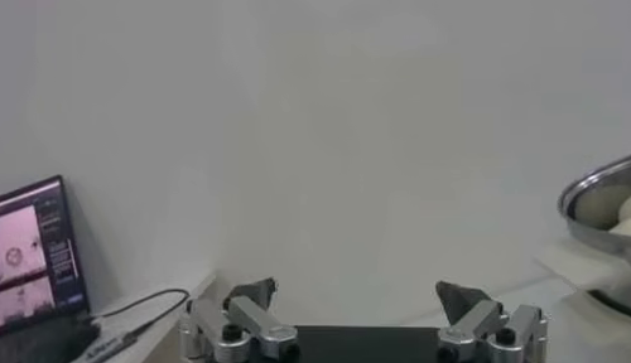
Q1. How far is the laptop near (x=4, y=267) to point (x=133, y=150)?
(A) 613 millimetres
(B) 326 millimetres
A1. B

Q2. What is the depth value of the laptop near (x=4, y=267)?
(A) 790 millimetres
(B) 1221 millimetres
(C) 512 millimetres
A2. A

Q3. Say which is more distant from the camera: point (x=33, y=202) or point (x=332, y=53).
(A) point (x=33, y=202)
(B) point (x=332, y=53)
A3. A

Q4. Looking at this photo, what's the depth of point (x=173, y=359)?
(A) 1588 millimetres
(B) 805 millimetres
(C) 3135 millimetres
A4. B

